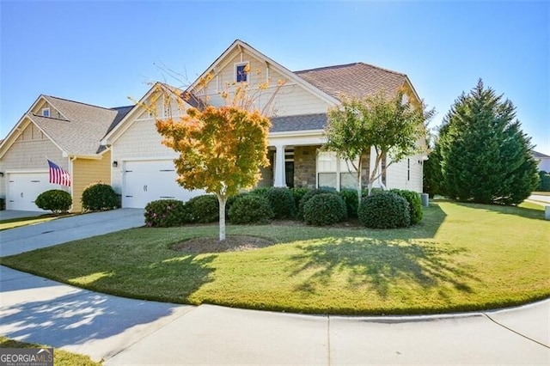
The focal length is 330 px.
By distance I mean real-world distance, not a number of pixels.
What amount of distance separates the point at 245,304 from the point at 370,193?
7255 mm

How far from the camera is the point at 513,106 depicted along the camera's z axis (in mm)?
19406

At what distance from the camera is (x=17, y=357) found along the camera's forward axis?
3408mm

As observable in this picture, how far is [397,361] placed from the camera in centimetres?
313

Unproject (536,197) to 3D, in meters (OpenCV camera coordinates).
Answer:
(21.98, 1.19, 28.03)

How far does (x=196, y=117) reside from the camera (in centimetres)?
768

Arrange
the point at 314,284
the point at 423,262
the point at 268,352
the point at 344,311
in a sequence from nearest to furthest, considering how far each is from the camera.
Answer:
the point at 268,352, the point at 344,311, the point at 314,284, the point at 423,262

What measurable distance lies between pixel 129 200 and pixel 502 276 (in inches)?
625

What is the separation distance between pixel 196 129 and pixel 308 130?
6.62m

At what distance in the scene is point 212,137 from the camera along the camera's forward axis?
766 cm

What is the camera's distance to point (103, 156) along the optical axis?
19656mm

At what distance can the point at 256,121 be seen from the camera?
7.67 meters

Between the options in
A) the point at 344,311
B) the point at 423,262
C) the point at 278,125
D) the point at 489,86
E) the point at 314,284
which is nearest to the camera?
the point at 344,311

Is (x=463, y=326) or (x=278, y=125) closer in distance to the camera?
(x=463, y=326)

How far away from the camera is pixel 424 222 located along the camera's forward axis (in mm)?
10961

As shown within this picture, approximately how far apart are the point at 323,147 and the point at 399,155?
258cm

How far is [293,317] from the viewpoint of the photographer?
4.11m

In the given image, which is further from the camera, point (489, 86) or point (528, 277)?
point (489, 86)

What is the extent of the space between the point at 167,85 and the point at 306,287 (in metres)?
12.4

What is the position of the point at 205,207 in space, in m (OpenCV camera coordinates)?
(-2.46, 0.87, 11.88)

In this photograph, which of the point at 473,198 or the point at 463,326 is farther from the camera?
the point at 473,198

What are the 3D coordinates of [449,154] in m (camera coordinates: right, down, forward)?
(10.46, -1.73, 20.06)

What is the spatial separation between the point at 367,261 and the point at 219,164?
3825 mm
